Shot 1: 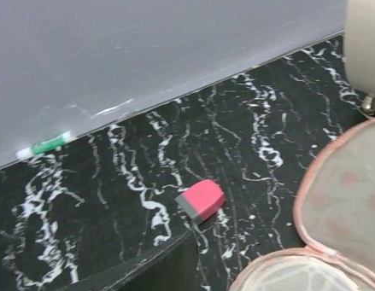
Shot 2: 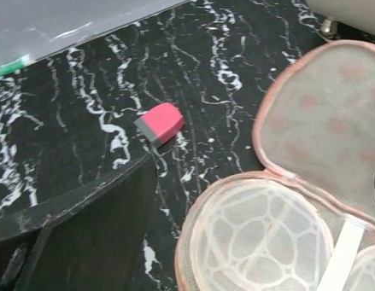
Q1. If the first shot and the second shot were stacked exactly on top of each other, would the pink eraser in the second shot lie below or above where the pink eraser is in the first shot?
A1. Above.

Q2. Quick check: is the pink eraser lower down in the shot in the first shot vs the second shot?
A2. Yes.

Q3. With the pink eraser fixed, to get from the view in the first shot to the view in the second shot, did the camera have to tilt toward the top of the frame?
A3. No.

